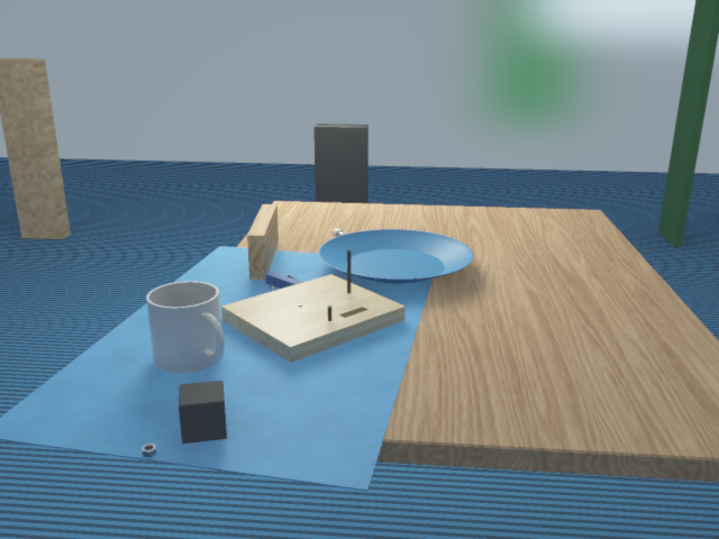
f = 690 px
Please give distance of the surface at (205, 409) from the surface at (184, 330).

15.4 cm

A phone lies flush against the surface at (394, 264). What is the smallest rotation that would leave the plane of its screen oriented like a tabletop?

0 degrees

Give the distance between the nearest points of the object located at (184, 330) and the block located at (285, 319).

4.5 cm

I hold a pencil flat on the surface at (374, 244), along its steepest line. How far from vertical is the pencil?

66 degrees

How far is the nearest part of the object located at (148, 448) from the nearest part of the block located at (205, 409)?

2.6 cm

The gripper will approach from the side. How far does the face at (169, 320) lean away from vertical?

0 degrees

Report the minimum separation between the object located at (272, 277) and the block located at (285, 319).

1.2 cm

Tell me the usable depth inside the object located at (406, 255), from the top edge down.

2.4 cm

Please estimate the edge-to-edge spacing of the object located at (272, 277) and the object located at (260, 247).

0.9 cm

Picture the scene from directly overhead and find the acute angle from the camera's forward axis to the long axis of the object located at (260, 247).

1 degree

